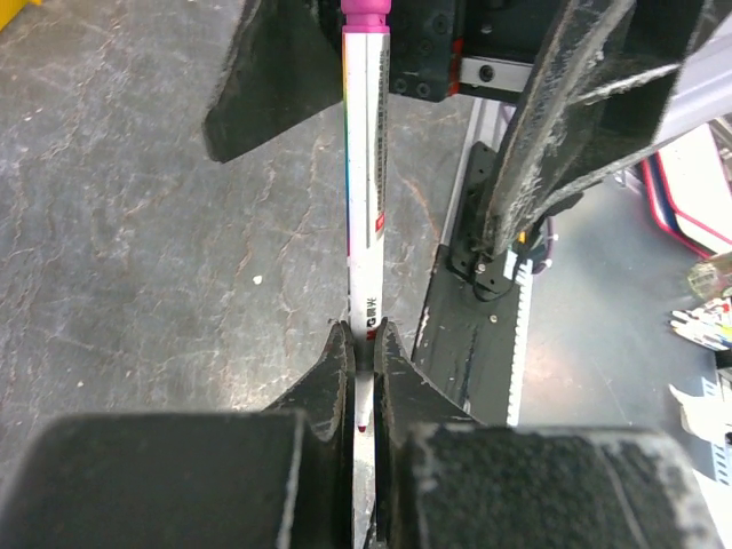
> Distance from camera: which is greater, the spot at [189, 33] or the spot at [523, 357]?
the spot at [523, 357]
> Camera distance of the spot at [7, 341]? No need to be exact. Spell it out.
twenty-six centimetres
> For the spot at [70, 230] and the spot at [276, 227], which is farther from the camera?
the spot at [276, 227]
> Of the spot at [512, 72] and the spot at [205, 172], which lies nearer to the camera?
the spot at [512, 72]
